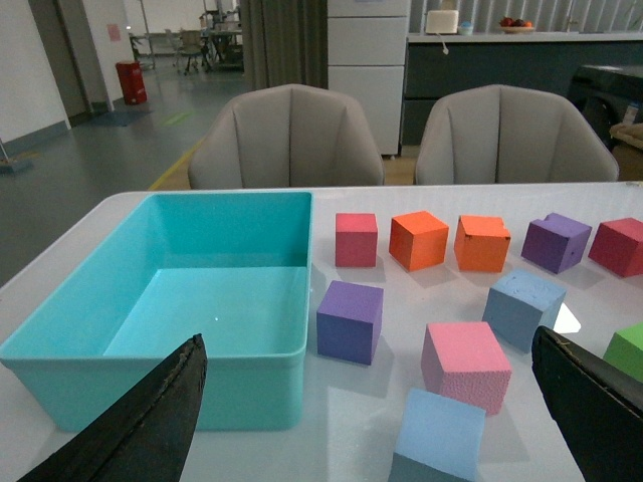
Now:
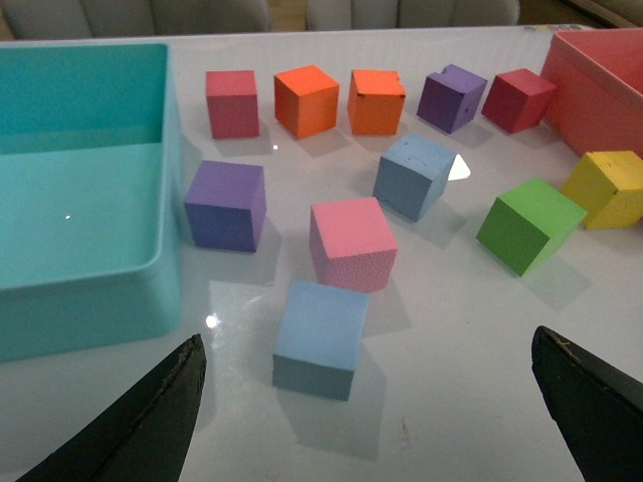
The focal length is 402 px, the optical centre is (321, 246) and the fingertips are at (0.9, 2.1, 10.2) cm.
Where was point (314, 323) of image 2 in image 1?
[433, 429]
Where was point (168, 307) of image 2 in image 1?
[296, 402]
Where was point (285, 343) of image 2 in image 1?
[405, 444]
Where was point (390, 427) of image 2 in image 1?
out of view
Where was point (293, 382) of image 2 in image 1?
out of view
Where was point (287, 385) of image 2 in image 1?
out of view
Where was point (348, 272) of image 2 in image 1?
[461, 390]
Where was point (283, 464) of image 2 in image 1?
out of view
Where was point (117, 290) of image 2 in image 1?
[259, 375]
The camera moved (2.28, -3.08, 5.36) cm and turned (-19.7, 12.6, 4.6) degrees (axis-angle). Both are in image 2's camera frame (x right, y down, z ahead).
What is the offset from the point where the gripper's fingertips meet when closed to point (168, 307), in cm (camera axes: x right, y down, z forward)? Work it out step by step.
In image 1: (296, 402)
Lens distortion: small
With the camera's turn undone = (296, 402) rotated by (19.7, -12.6, -4.6) degrees = (216, 264)
Parallax in x = 216 - 168 = 48 px
Pixels from centre = 216 - 321 = -105 px
Depth = (focal length * move right - pixels from centre * move ahead) / parallax = (402 * 2.28 - (-105) * 5.36) / 48 = (916.56 - (-562.8)) / 48 = 1479.36 / 48 = 30.8 cm
Right of the camera = (x - centre x) * depth / focal length = (168 - 321) * 30.8 / 402 = -11.7 cm
Down from the camera = (y - centre y) * depth / focal length = (307 - 246) * 30.8 / 402 = 4.7 cm
Offset = (right, down, depth) - fingertips = (-11.7, 4.7, 30.8) - (0.9, 2.1, 10.2) = (-12.6, 2.6, 20.6) cm
Is that point where the fingertips would close? no
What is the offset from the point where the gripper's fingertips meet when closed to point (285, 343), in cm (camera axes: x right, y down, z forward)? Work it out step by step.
In image 1: (405, 444)
Lens distortion: small
With the camera's turn undone = (405, 444) rotated by (19.7, -12.6, -4.6) degrees = (320, 286)
Parallax in y = 286 - 343 = -57 px
Pixels from centre = 286 - 246 = 40 px
Depth = (focal length * move down - pixels from centre * move ahead) / parallax = (402 * (-3.08) - 40 * 5.36) / (-57) = (-1238.16 - 214.4) / (-57) = -1452.56 / (-57) = 25.5 cm
Right of the camera = (x - centre x) * depth / focal length = (285 - 321) * 25.5 / 402 = -2.3 cm
Down from the camera = (y - centre y) * depth / focal length = (343 - 246) * 25.5 / 402 = 6.2 cm
Offset = (right, down, depth) - fingertips = (-2.3, 6.2, 25.5) - (0.9, 2.1, 10.2) = (-3.2, 4.1, 15.3) cm
Is that point where the fingertips would close? no
